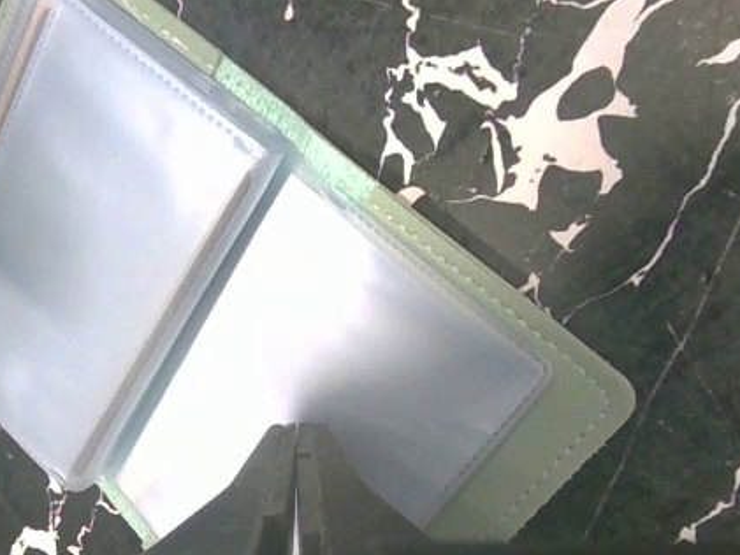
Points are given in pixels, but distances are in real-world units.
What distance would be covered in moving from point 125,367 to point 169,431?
18mm

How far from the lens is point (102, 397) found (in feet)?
0.522

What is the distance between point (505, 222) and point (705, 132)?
33 millimetres

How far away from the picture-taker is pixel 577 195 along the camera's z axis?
0.132 m

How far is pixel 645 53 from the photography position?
12.5cm

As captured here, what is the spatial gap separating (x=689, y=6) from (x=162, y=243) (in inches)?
3.90

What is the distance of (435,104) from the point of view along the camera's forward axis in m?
0.140

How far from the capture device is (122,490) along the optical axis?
0.171 meters

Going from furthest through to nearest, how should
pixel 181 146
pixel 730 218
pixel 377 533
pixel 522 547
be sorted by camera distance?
pixel 181 146
pixel 730 218
pixel 377 533
pixel 522 547

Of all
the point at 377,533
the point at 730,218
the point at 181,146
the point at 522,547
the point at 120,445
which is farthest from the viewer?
the point at 120,445

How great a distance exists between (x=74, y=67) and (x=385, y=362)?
85mm

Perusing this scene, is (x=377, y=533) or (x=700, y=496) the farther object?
(x=700, y=496)

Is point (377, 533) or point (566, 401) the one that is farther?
point (566, 401)

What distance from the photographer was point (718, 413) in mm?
126

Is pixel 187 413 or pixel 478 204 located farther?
pixel 187 413

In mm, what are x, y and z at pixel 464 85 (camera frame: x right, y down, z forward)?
(16, -33, 137)

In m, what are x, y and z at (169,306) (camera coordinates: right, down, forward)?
(-0.041, 0.006, 0.151)

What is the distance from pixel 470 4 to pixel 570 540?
9.6 cm

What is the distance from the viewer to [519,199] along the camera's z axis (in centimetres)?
13.6

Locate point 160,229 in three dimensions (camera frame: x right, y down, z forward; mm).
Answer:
(-42, -9, 149)

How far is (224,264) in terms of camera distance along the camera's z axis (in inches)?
5.91

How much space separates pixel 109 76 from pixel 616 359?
0.354ft

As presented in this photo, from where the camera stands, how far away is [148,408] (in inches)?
6.38
